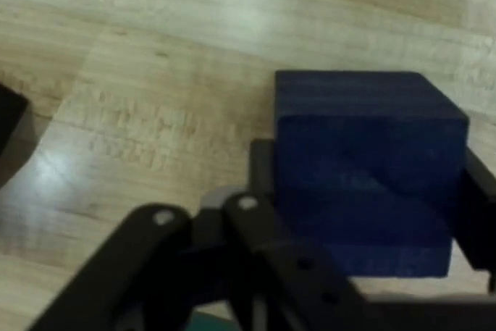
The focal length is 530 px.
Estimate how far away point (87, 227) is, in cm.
20.9
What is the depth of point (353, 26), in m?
0.182
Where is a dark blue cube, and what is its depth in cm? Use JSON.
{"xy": [369, 126], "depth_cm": 14.1}
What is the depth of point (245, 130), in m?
0.195
